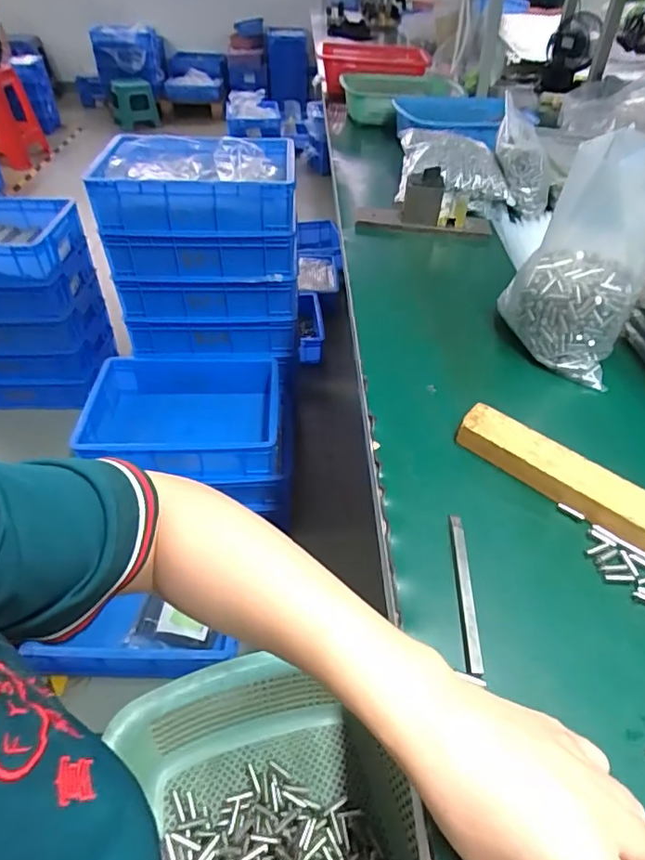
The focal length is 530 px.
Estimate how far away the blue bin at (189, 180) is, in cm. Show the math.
Opposite edges: (85, 184), (295, 188)
Real size ≈ 45.7 cm
Size in the image = √((295 - 85)² + (188 - 184)²) = 210 px
Depth = focal length × real size / size in the image = 530 × 45.7 / 210 = 115.3 cm
